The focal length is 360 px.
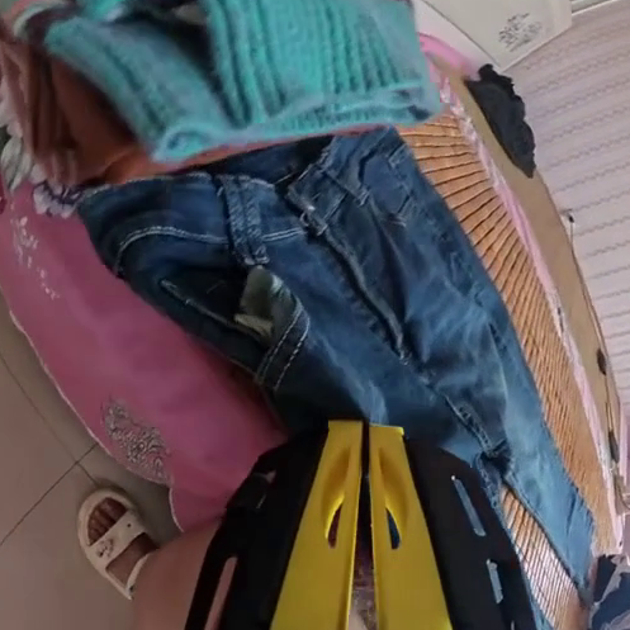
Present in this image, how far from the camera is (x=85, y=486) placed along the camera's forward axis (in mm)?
562

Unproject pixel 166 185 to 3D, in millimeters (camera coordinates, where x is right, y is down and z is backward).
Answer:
(-98, -89, -229)

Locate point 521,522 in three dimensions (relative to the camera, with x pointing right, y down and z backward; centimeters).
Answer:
(34.3, 33.0, -45.4)

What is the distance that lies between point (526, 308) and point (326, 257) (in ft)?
2.08

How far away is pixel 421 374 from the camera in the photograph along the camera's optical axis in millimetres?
354

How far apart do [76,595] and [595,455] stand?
5.100 feet

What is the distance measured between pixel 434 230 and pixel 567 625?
37.51 inches

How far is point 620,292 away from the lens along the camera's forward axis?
1.66 meters

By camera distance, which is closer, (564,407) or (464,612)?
(464,612)

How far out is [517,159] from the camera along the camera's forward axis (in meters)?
1.29

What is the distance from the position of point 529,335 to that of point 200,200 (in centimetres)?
71.9

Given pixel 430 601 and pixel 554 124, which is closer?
pixel 430 601

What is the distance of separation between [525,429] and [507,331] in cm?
17.5

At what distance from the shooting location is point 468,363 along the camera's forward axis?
42.1 centimetres

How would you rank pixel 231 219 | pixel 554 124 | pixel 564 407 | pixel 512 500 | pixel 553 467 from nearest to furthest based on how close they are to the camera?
pixel 231 219
pixel 512 500
pixel 553 467
pixel 564 407
pixel 554 124

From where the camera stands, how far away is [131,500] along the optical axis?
0.58m

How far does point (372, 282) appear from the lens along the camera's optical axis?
0.35m

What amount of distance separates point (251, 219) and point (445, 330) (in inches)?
10.27

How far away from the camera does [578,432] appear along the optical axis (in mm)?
837

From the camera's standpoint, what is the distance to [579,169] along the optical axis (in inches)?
61.69

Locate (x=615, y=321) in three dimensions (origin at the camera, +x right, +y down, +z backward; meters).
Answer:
(1.819, -0.087, -1.730)

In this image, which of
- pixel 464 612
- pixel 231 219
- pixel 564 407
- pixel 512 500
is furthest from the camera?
pixel 564 407
